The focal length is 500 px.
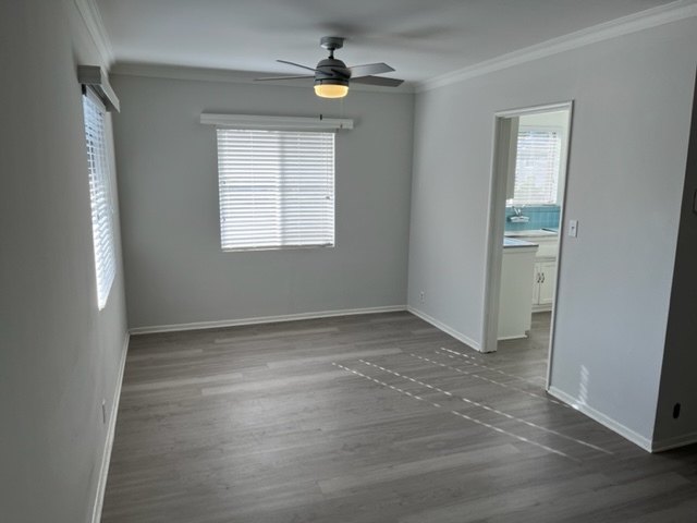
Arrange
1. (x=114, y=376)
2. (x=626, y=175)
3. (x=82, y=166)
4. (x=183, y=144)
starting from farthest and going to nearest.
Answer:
(x=183, y=144) → (x=114, y=376) → (x=626, y=175) → (x=82, y=166)

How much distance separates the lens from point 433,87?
5184 millimetres

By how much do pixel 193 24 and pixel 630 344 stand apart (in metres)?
3.41

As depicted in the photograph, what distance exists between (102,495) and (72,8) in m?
2.46

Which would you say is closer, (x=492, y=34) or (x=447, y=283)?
(x=492, y=34)

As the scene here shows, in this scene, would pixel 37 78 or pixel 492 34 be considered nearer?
pixel 37 78

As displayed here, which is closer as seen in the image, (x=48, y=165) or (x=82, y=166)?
(x=48, y=165)

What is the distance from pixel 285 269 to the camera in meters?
5.46

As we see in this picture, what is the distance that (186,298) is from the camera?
5137 millimetres

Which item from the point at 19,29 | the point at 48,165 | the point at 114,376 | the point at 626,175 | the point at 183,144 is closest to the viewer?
the point at 19,29

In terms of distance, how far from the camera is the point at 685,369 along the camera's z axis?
9.83ft

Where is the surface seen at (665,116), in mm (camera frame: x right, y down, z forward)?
(1787, -818, 2803)

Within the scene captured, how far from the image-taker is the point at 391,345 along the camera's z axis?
15.8ft

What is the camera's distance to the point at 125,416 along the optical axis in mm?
3375

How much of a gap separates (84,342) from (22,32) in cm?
133

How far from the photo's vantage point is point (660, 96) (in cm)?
283

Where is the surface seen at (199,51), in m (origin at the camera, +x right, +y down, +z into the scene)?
(-1.18, -1.66, 3.94)

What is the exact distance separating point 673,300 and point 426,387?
1805 millimetres

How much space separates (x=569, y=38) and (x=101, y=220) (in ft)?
11.2

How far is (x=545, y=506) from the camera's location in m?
2.55

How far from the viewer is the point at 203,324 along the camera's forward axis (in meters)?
5.25

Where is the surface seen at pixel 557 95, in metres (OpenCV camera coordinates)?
(1.50, -1.20, 3.59)

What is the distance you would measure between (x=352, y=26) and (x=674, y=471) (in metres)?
3.25
